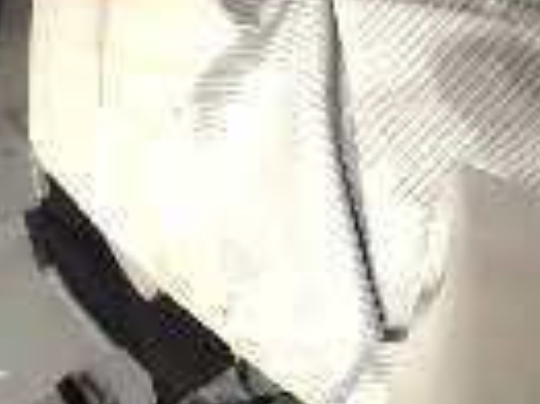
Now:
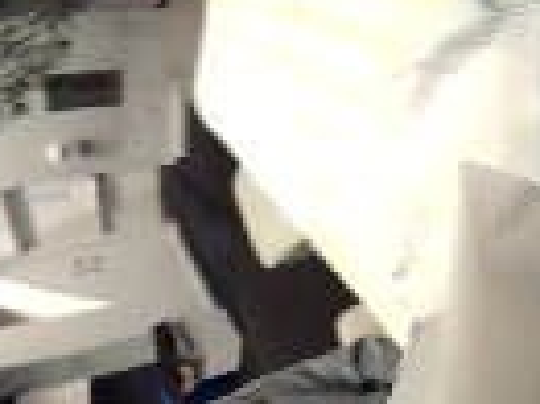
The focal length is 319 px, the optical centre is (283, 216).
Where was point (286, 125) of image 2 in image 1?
[107, 164]
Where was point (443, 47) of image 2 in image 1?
[212, 69]
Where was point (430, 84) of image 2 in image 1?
[212, 109]
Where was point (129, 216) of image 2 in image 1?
[3, 272]
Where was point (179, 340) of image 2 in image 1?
[87, 391]
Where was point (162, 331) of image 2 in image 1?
[68, 387]
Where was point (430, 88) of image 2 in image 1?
[213, 113]
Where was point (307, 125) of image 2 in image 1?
[124, 162]
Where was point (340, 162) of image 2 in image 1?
[158, 198]
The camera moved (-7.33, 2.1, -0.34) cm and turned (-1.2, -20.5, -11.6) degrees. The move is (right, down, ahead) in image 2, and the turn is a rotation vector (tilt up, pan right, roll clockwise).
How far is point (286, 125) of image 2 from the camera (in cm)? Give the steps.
Match in image 1: (107, 164)
Lens distortion: too large to triangulate
Depth ≈ 46.6 cm
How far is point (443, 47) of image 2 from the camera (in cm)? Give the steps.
Match in image 1: (212, 69)
Lens distortion: too large to triangulate
Depth ≈ 20.6 cm
